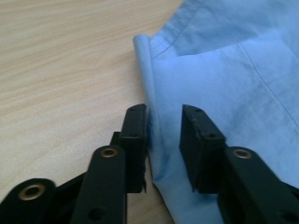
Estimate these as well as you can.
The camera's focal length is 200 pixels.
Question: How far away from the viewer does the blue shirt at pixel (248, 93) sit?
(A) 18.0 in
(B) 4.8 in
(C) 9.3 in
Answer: B

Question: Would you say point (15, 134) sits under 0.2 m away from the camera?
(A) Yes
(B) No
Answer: A

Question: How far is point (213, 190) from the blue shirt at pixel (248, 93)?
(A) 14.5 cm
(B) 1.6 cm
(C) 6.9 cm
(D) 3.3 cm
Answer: C

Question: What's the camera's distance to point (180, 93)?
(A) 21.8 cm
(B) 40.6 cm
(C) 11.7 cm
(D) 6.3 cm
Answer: C

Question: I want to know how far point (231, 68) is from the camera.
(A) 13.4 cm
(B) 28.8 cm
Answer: A

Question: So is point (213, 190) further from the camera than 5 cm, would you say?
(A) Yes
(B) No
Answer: A

